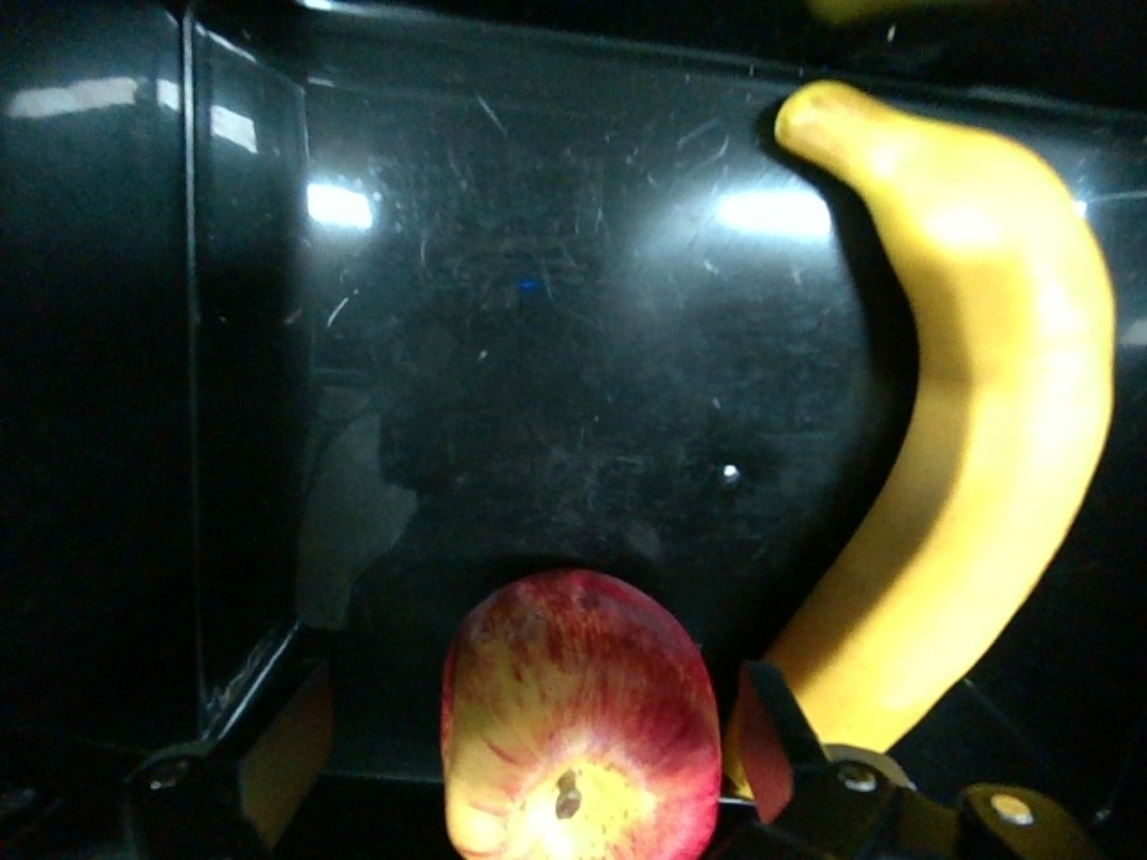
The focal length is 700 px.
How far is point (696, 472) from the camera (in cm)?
19.6
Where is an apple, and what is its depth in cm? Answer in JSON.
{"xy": [576, 717], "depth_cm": 14.2}
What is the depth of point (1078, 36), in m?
0.147
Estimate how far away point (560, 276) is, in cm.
18.2
